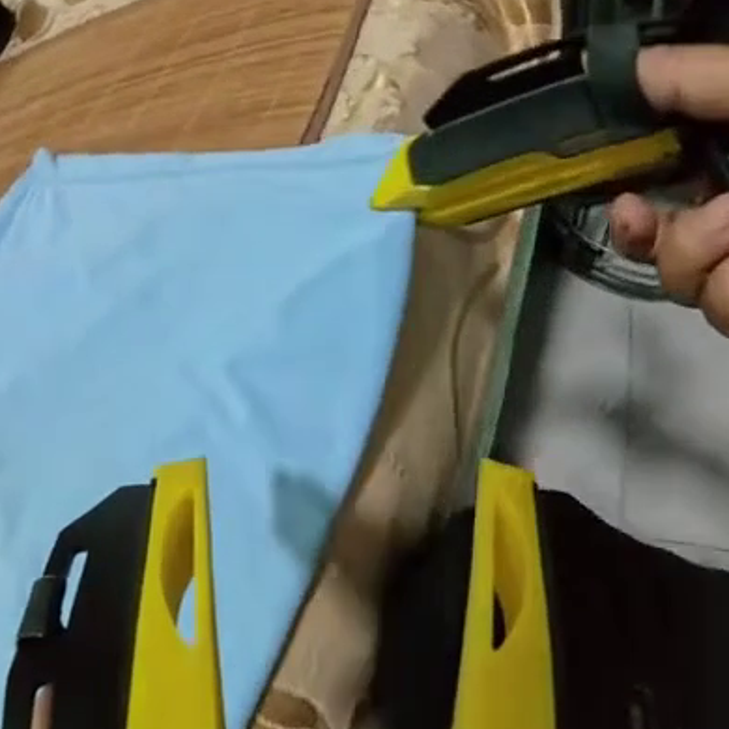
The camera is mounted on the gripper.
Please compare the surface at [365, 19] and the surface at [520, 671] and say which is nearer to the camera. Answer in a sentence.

That would be the surface at [520, 671].

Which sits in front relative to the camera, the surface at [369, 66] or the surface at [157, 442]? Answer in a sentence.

The surface at [157, 442] is closest.

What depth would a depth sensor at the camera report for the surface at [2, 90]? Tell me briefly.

Roughly 508 millimetres.

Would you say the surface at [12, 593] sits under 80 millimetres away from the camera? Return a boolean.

False

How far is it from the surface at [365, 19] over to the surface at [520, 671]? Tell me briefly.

Best guess: 372 millimetres.

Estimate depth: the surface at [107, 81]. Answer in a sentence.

It's 398 millimetres away.

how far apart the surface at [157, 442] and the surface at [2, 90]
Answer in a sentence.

The distance is about 593 millimetres.

